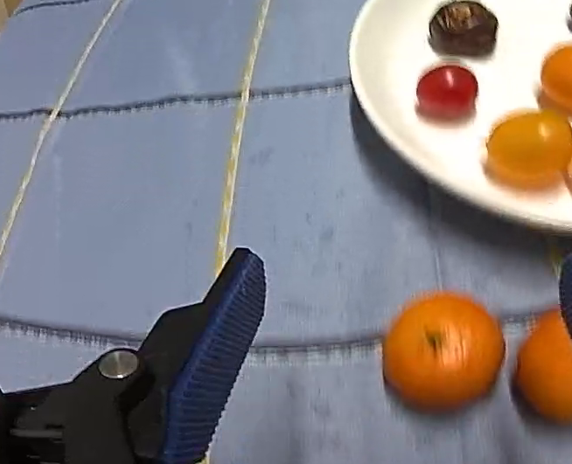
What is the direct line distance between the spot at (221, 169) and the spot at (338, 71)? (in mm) 97mm.
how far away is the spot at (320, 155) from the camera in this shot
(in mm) 286mm.
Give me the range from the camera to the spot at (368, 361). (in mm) 217mm.
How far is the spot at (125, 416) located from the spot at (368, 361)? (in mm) 152mm.
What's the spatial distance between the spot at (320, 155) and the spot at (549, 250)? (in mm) 129mm.
